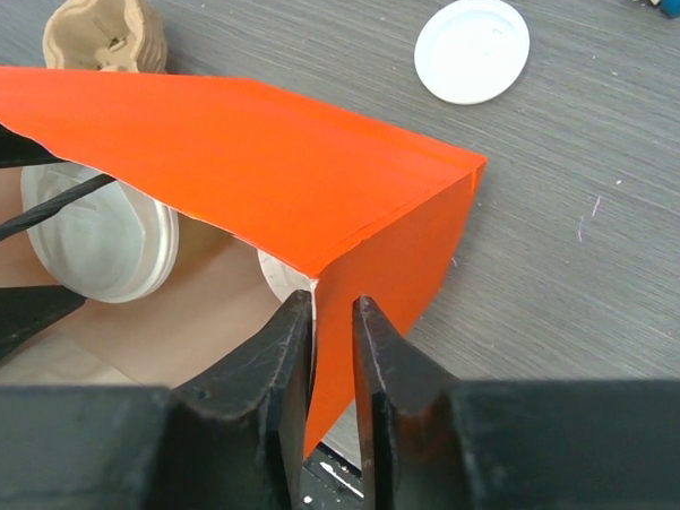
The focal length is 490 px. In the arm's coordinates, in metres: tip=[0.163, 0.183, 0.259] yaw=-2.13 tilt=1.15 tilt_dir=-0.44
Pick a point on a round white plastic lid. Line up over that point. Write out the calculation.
Round white plastic lid: pixel (471, 54)
Going straight down, the gripper lands at: (419, 346)
Offset right in the image ≈ 0.057 m
Offset up in the image ≈ 0.235 m
Image right, in the arm's axes = (cos(yaw), sin(yaw)) = (cos(-2.13), sin(-2.13)) = (-0.531, -0.848)
Image up, in the arm's axes = (-sin(yaw), cos(yaw)) = (0.848, -0.531)
Move = offset right × image right + offset up × image up = 0.057 × (-0.531, -0.848) + 0.235 × (0.848, -0.531) = (0.169, -0.173) m
New position = tip + move = (0.163, 0.183) + (0.169, -0.173) = (0.332, 0.010) m
Length of the move = √(0.169² + (-0.173)²) = 0.242 m
Lined up before moving (within 0.02 m)? 0.242 ≥ 0.02, so no
